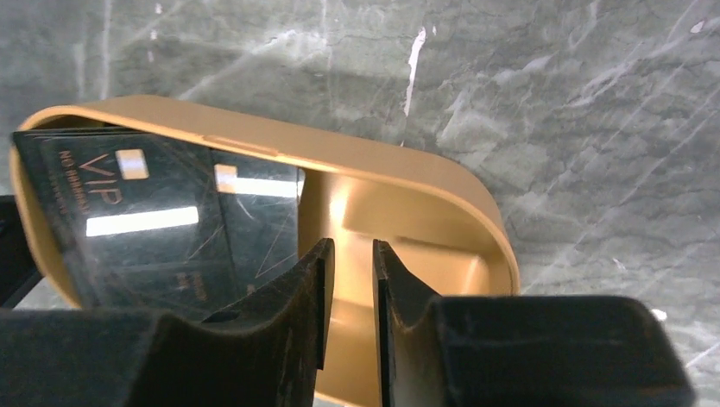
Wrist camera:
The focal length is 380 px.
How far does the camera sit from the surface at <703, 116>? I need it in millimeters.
121 millimeters

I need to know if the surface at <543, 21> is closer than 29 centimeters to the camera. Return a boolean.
true

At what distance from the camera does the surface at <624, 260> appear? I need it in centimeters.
14.6 centimeters

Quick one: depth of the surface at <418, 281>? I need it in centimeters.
9.8 centimeters

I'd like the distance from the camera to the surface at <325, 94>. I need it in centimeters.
14.8 centimeters

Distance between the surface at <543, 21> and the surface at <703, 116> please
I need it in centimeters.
6.2 centimeters

